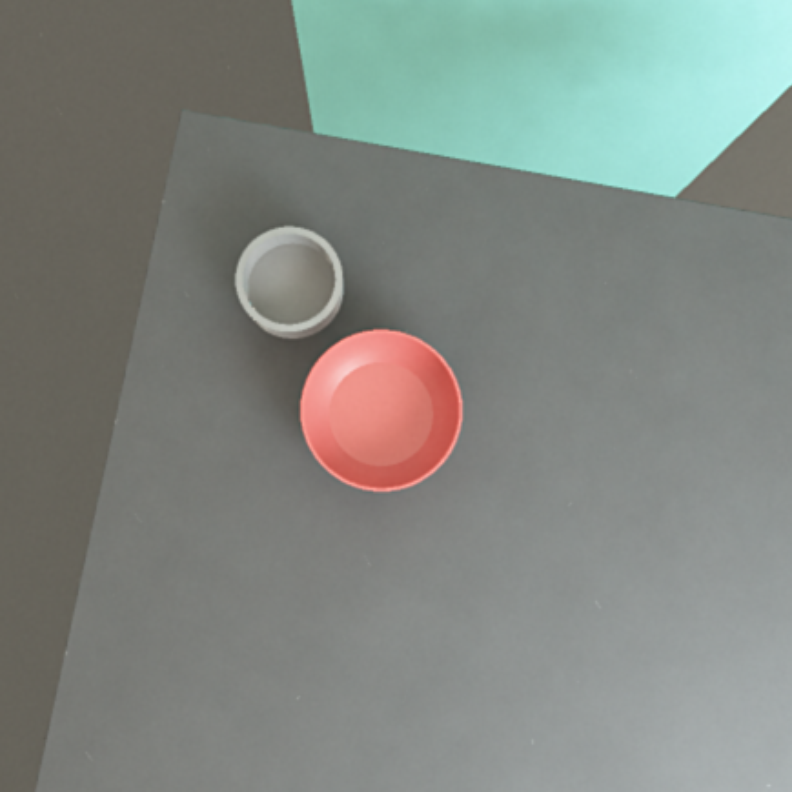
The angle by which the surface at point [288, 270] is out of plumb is 90 deg.
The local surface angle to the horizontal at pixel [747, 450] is 0 deg.
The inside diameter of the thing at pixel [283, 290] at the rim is 6.5 centimeters.
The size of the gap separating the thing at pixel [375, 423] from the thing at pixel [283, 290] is 2.1 centimeters.
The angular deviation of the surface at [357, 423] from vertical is 90 deg.
